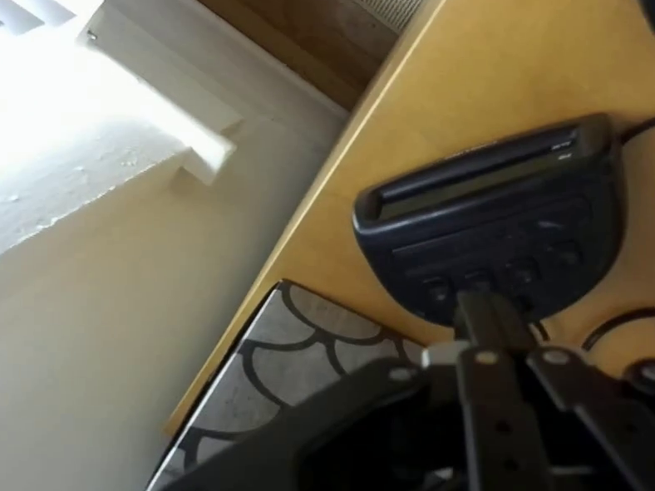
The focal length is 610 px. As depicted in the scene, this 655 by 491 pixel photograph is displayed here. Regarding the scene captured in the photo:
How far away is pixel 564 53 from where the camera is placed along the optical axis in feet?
0.71

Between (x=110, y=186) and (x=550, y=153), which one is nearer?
(x=550, y=153)

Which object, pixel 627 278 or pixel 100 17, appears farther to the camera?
pixel 100 17

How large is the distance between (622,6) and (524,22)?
1.28 inches

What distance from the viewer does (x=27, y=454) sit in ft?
1.14

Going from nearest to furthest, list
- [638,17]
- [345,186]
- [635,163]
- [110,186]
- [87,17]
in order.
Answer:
[638,17] < [635,163] < [345,186] < [110,186] < [87,17]

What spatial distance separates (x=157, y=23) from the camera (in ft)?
2.81

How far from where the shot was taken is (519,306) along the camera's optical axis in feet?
0.70

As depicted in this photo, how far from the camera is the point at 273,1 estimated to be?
39.14 inches

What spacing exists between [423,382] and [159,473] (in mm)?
98

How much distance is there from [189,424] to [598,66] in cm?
18.7

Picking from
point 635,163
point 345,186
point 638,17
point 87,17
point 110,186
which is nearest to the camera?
point 638,17

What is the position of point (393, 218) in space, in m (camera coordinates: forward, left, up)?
(0.220, -0.024, 0.010)

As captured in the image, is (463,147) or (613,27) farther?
(463,147)

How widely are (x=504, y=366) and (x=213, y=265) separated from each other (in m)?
0.46

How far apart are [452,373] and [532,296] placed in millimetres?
97

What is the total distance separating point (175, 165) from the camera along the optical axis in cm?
57.8

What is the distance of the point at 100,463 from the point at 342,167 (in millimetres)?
240

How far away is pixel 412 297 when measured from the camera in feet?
0.75

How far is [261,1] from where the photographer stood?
1.00 m

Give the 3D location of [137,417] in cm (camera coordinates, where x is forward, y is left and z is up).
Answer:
(40.5, 12.3, -11.3)

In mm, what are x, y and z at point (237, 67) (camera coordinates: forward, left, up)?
(918, 130, 261)

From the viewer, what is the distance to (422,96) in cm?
23.8
